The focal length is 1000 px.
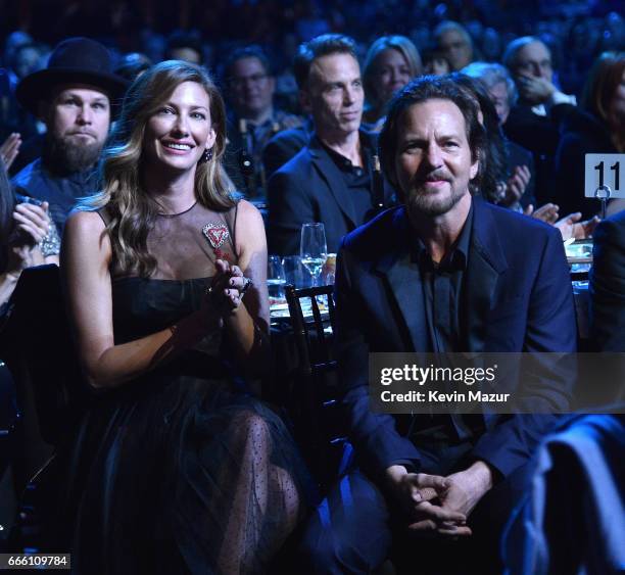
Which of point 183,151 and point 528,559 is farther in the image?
point 183,151

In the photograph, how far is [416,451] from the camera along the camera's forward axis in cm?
278

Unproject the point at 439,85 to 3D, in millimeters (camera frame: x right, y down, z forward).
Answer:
(381, -606, 2984)

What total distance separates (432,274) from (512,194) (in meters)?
2.40

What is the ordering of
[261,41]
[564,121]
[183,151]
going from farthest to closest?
1. [261,41]
2. [564,121]
3. [183,151]

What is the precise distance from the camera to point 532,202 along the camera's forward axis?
18.7ft

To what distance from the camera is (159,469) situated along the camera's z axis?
3018mm

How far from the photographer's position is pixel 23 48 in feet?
31.3

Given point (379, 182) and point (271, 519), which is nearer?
point (271, 519)

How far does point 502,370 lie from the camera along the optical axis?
9.29 ft

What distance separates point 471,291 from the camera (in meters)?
2.86

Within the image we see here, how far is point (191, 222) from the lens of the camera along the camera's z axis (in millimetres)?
3418

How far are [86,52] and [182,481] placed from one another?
3.11 meters

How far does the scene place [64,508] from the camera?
3.14 metres

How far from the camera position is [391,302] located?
291cm

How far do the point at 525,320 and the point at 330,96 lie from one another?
2696mm

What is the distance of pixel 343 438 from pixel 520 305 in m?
0.83

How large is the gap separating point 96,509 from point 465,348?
4.01 feet

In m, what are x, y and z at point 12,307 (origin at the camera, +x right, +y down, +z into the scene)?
(-0.95, 0.07, 3.17)

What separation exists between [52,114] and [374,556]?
136 inches

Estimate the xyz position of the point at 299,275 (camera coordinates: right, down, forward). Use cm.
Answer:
(-5, -5, 419)

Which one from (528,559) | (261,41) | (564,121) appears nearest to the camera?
(528,559)

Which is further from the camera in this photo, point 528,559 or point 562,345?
point 562,345
